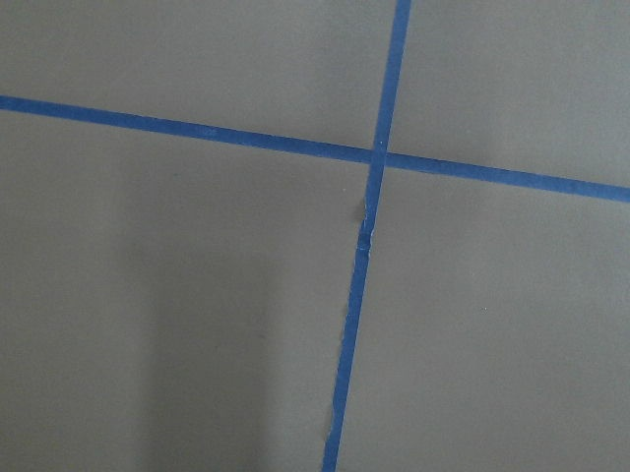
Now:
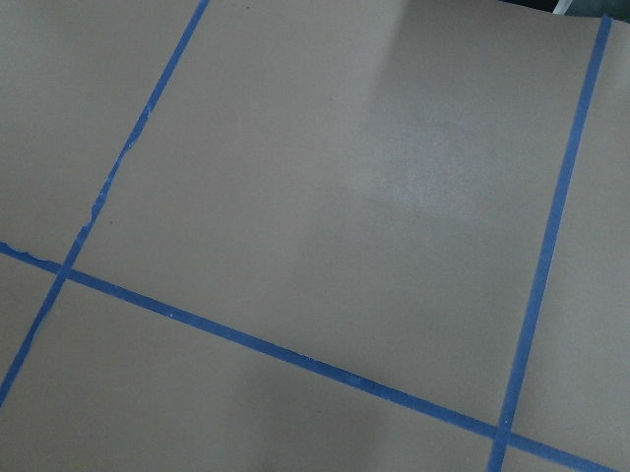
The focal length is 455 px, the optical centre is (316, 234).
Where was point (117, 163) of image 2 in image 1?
out of view
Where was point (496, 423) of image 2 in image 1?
[371, 146]
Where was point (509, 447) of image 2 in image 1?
[387, 168]
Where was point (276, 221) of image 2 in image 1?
out of view
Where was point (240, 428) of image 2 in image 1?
[95, 209]
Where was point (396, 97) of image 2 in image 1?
out of view
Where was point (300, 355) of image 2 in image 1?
[143, 117]
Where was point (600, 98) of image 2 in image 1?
out of view
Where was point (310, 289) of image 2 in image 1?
[138, 38]
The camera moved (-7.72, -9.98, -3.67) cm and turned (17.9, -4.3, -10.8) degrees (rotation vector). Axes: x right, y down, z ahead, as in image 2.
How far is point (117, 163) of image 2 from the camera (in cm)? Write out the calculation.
Same point in image 1: out of view, so can't triangulate
Estimated depth ≈ 44.6 cm
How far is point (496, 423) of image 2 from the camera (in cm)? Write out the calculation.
Same point in image 1: (371, 146)
Lens distortion: small
Without the rotation = (371, 146) rotated by (-17.9, 4.3, 10.8) degrees = (408, 304)
Disparity in y = 304 − 423 = -119 px
Pixels from centre = 304 − 234 = 70 px
Depth = (focal length × move down − pixels from centre × move ahead) / disparity = (455 × (-9.98) − 70 × (-3.67)) / (-119) = (-4540.9 − (-256.9)) / (-119) = -4284 / (-119) = 36.0 cm
